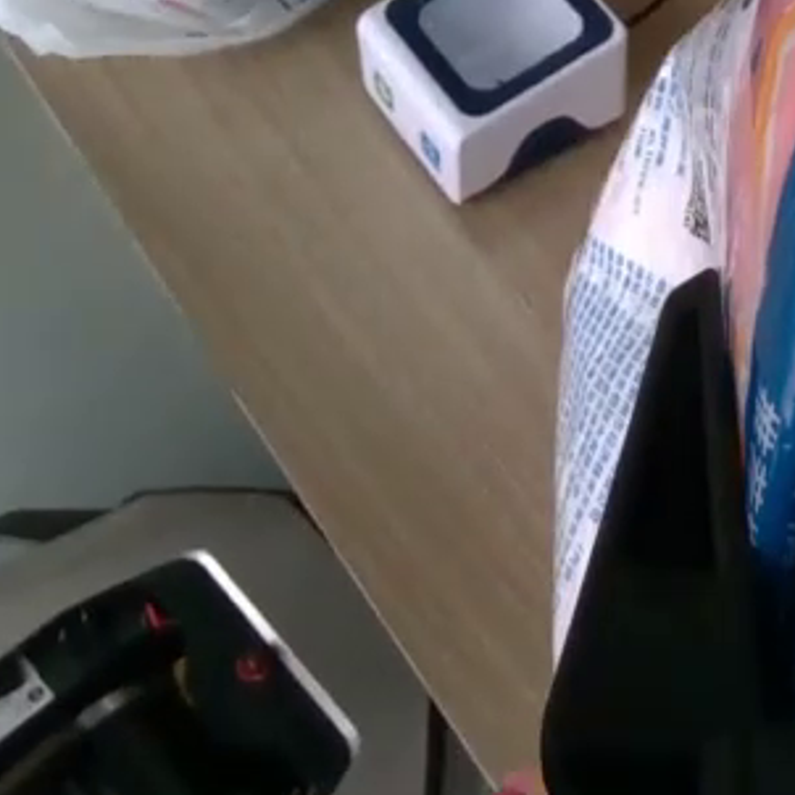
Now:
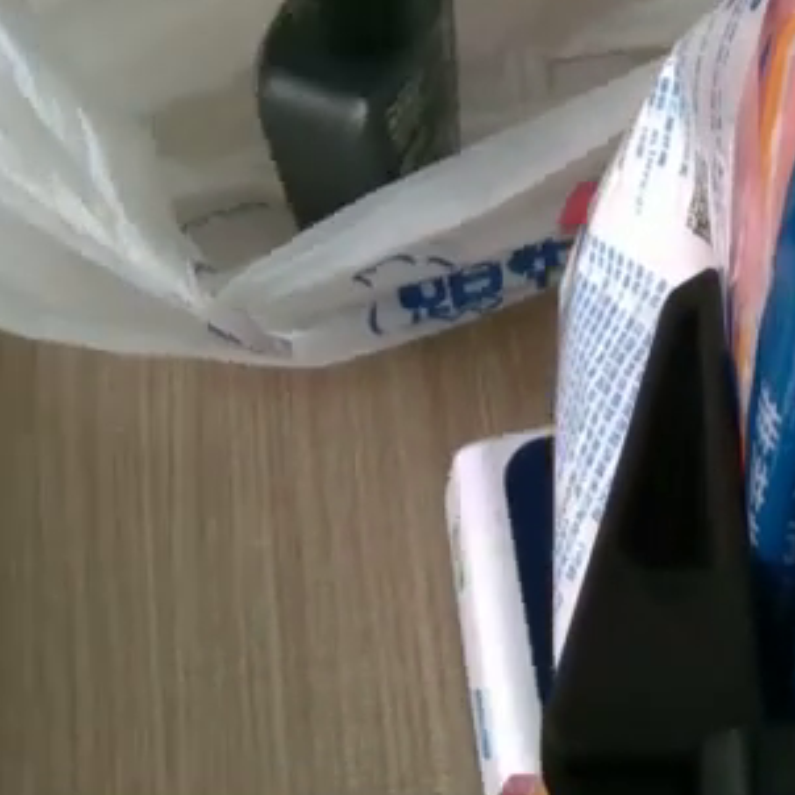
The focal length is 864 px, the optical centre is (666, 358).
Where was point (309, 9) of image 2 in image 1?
out of view
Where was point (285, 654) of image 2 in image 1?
[325, 191]
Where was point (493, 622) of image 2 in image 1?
[420, 88]
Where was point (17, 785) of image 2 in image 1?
[221, 279]
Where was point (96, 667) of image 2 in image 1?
[230, 224]
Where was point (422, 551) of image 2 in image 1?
[374, 127]
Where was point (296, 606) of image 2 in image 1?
[320, 170]
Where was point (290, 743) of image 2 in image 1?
[349, 225]
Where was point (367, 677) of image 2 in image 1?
[374, 188]
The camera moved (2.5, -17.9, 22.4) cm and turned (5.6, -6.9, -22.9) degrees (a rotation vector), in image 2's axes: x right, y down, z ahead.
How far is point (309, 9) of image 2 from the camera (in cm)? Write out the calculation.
Same point in image 1: out of view, so can't triangulate
Depth by eye ≈ 21.6 cm
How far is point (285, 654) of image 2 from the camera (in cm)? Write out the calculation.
Same point in image 1: (325, 191)
Lens distortion: small
With the camera's turn undone = (325, 191) rotated by (-5.6, 6.9, 22.9) degrees = (513, 187)
Parallax in y = 187 - 654 = -467 px
Pixels from centre = 187 - 358 = -171 px
Depth = (focal length · move down - pixels from centre · move ahead) / parallax = (864 · (-17.9) - (-171) · 22.4) / (-467) = (-15465.6 - (-3830.4)) / (-467) = -11635.2 / (-467) = 24.9 cm
